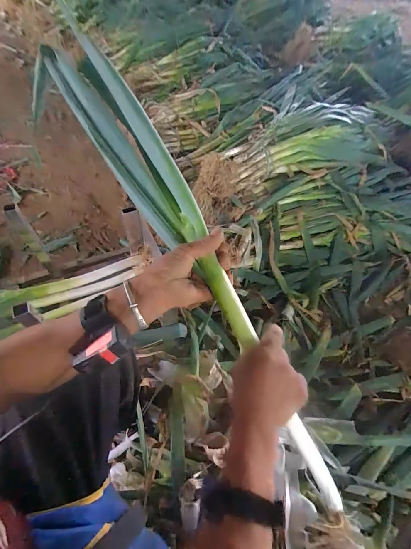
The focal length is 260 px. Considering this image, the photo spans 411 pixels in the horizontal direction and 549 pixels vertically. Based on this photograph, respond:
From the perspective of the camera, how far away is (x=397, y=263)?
3.691ft

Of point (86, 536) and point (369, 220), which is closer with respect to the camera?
point (86, 536)

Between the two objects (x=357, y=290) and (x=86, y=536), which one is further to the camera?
(x=357, y=290)

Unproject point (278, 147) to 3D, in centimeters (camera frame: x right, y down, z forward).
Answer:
(27.4, -46.6, 104.8)

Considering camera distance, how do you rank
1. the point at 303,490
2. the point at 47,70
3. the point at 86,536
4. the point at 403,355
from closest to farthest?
the point at 86,536
the point at 47,70
the point at 303,490
the point at 403,355

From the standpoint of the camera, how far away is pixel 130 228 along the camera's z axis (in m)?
1.242

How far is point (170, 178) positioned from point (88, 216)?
1.012 m

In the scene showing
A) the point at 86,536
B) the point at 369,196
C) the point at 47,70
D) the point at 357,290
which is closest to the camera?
the point at 86,536

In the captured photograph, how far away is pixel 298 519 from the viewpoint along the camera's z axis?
1.614 ft

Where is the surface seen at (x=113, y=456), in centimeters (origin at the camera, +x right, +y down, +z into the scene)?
(-22.7, 45.3, 58.9)

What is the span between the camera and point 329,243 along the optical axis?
3.493 feet

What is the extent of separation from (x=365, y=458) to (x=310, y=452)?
1.415 feet

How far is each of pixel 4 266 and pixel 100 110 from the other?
98.9 centimetres

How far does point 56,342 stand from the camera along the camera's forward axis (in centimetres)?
29.9

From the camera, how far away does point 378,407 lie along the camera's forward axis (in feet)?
2.424

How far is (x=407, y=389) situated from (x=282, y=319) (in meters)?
0.438

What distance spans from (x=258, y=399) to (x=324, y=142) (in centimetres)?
113.6

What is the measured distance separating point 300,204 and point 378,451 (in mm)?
882

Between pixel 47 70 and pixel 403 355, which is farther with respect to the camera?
pixel 403 355

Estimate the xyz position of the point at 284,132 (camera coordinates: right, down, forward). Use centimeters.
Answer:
(31.5, -55.4, 111.8)

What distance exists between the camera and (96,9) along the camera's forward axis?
6.720 ft

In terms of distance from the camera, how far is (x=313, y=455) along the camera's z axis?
359 mm

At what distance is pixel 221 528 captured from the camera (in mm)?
217
